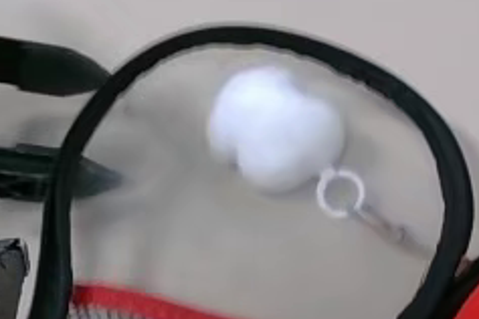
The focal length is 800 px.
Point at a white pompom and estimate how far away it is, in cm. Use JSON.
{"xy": [275, 130], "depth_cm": 36.5}
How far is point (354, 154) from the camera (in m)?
0.384
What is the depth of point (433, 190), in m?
0.361
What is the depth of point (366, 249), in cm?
34.2
